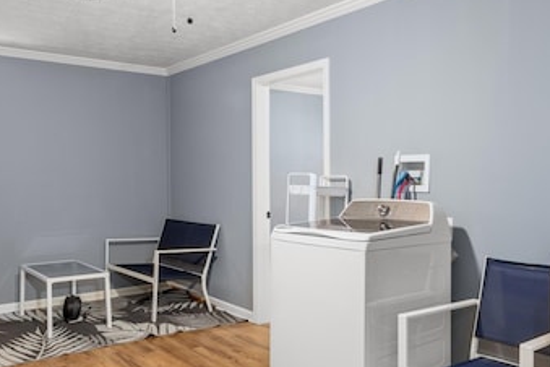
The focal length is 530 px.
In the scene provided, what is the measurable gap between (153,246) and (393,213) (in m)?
3.47

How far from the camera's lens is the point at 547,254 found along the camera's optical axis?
2.58 metres

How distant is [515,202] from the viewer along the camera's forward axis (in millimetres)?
2715

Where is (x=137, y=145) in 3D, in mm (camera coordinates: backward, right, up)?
(-5644, -1470, 404)

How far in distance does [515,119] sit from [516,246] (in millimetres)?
650

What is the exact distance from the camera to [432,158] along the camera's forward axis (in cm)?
310

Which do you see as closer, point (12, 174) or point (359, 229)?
point (359, 229)

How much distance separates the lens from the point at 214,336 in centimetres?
416

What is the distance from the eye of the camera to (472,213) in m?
2.91

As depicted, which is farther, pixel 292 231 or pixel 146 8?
pixel 146 8

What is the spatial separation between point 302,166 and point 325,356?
348cm

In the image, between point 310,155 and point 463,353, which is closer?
point 463,353

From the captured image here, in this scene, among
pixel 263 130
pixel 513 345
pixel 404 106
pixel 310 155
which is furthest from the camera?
pixel 310 155

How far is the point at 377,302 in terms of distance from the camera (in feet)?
8.04

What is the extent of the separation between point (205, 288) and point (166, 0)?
260cm

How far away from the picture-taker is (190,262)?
16.4 ft

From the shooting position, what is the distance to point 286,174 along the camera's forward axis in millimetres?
5765

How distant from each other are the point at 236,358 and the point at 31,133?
2981 millimetres

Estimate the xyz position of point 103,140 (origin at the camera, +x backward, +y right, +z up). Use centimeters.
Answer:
(-543, -176, 44)

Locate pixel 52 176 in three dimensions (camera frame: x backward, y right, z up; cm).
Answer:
(-514, -216, 7)

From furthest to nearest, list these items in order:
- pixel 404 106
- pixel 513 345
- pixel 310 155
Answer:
pixel 310 155, pixel 404 106, pixel 513 345

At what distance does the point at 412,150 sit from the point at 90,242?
355cm

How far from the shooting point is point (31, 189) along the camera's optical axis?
5.03m
